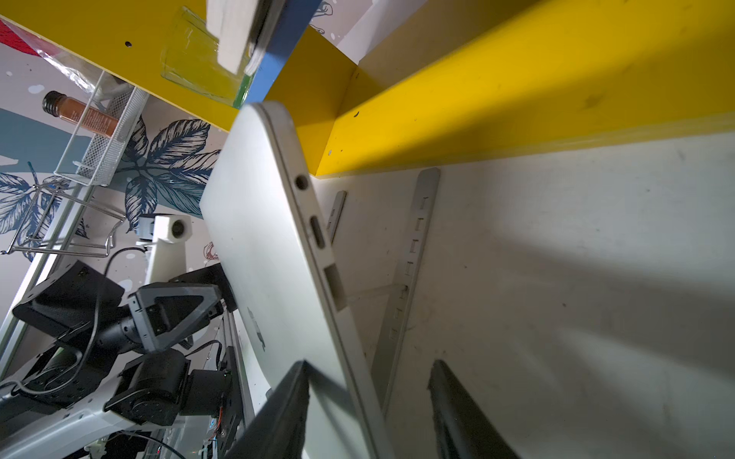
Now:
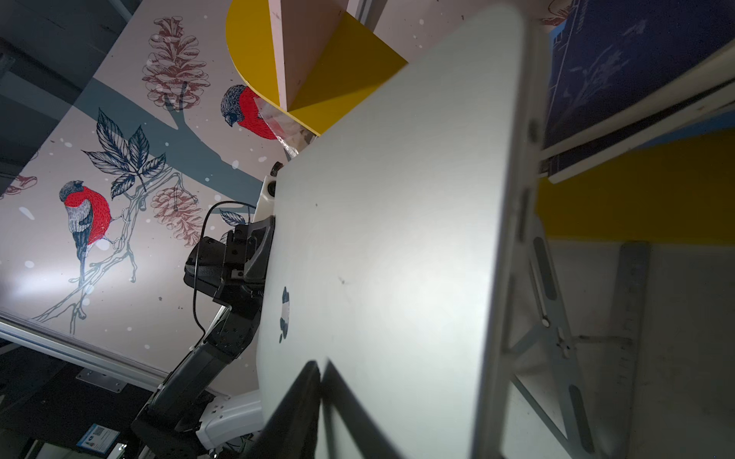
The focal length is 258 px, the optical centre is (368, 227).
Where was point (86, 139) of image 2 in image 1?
out of view
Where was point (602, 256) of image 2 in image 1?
[404, 190]
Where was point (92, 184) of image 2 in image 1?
out of view
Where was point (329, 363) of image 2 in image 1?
moved
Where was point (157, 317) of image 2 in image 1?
out of view
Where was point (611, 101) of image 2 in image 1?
out of view
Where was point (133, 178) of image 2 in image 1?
out of view
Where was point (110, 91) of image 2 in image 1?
out of view
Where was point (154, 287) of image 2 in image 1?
out of view
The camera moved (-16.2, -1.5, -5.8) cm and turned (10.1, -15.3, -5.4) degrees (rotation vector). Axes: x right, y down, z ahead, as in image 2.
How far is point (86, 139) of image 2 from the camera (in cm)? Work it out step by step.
In image 1: out of view, so can't triangulate
Estimated depth ≈ 67.8 cm
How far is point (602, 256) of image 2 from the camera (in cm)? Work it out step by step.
In image 1: (404, 190)
Lens distortion: small
Without the rotation = (404, 190) rotated by (-10.1, 15.3, 5.4) degrees = (480, 242)
Parallax in x = 480 − 602 = -122 px
Pixels from centre = 480 − 368 = 112 px
Depth = (focal length × move right − pixels from centre × move ahead) ÷ parallax = (258 × (-16.2) − 112 × (-5.8)) ÷ (-122) = (-4179.6 − (-649.6)) ÷ (-122) = -3530 ÷ (-122) = 28.9 cm
